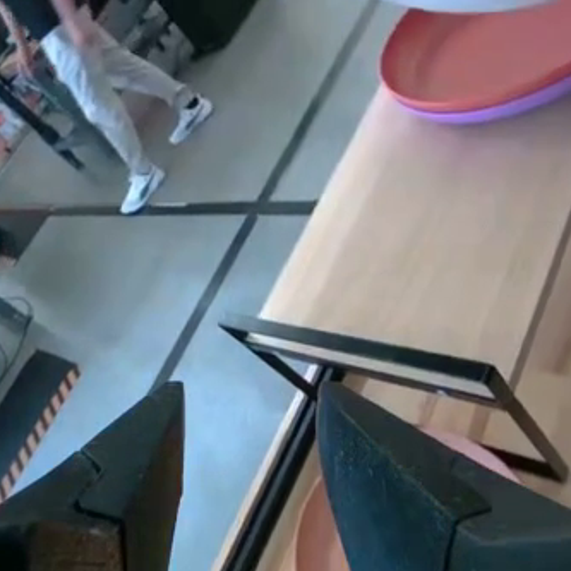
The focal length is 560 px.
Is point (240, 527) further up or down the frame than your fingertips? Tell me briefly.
Point (240, 527) is further down in the frame.
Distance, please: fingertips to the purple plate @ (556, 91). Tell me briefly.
Something like 0.377 metres.
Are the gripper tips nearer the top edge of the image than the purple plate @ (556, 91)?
No.
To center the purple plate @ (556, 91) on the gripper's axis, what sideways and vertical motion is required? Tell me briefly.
Move the gripper 0.221 metres right and 0.068 metres up.
